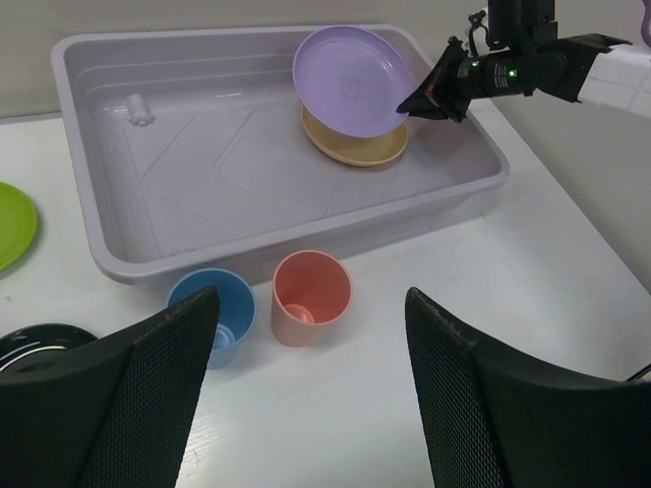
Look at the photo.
Query: Would nudging the blue cup a little to the left in the camera's view make the gap between the blue cup and the gripper larger or smaller?
Result: Larger
Query: Suppose a hand presses on the camera-view right side of the blue cup and shoves it sideways; will the blue cup go away from the gripper or toward the gripper?
Result: Away from the gripper
